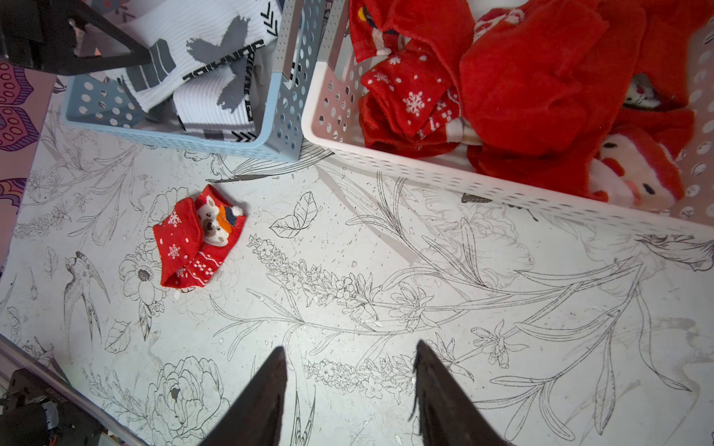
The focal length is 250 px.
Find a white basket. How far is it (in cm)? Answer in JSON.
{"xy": [331, 121], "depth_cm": 23.5}
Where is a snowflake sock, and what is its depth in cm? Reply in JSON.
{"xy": [197, 240], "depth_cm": 30.0}
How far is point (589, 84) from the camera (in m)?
0.181
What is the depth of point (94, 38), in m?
0.288
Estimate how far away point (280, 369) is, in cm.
8.8
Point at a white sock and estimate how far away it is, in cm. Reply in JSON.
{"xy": [197, 36], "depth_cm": 26.2}
